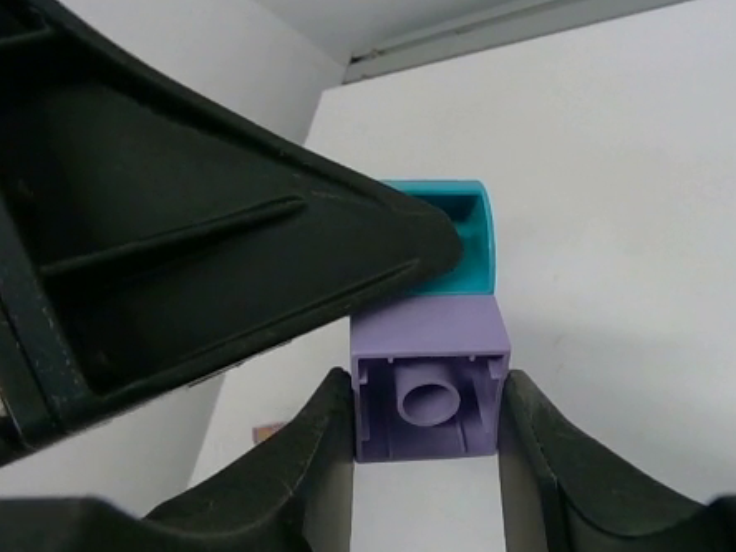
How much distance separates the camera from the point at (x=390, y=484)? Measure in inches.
Looks like 16.5 in.
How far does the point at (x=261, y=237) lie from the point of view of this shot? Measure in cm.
Around 12.8 cm.
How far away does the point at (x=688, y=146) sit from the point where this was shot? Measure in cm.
It's 33.9 cm away.
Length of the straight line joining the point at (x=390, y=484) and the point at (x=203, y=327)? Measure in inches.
roughly 12.9 in
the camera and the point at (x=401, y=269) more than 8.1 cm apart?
Yes.
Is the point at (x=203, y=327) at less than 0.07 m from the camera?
No.
